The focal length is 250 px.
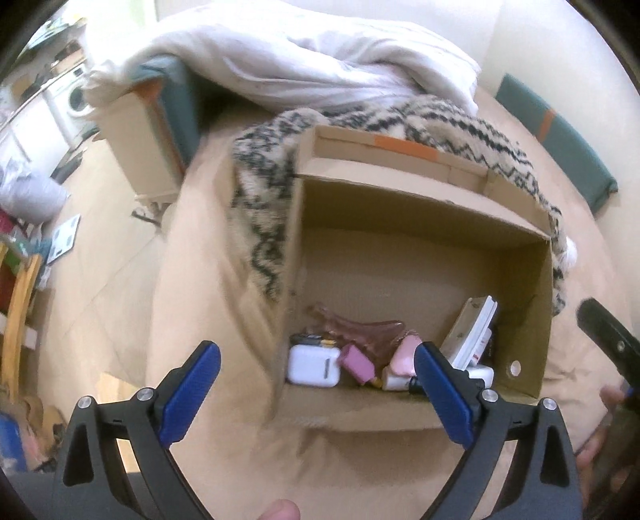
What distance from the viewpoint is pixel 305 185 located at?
0.186 meters

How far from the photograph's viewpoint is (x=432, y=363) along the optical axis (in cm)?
9.1

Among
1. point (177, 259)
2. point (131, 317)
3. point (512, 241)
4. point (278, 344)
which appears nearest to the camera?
point (278, 344)

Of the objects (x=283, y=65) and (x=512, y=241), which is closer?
(x=512, y=241)

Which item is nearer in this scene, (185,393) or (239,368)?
(185,393)

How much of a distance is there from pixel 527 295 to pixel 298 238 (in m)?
0.278

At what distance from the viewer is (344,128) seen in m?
0.312

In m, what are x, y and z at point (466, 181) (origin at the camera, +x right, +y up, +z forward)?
(0.242, 0.149, 0.328)

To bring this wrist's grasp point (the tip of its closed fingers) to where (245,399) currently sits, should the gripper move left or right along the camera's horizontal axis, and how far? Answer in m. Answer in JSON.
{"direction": "left", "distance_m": 0.076}

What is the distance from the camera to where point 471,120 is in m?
0.343

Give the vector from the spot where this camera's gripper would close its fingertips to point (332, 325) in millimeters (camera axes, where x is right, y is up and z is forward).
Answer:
(16, -23, 132)

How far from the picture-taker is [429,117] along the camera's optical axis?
35.2cm

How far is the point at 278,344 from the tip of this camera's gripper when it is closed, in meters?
0.041

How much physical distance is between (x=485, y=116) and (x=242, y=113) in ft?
3.167

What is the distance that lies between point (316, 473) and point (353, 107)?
0.618m

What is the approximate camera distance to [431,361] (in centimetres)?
9.2

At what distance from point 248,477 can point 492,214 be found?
14.22 inches

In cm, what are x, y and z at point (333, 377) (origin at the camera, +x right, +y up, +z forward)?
(1.6, -10.7, 23.6)

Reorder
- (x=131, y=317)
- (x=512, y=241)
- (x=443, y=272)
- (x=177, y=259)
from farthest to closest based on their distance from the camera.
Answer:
(x=131, y=317) → (x=177, y=259) → (x=443, y=272) → (x=512, y=241)

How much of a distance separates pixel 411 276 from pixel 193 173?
0.410 metres

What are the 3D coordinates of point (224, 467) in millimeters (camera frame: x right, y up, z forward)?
(-100, -209, 189)

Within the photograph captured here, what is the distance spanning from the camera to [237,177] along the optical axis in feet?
1.206

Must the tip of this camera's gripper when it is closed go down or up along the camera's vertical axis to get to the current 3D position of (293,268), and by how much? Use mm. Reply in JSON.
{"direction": "up", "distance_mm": 38}

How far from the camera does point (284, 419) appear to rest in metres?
0.154

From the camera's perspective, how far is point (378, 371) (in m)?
0.251

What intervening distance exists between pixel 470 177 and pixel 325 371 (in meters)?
0.363

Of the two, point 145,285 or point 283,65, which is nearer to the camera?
point 283,65
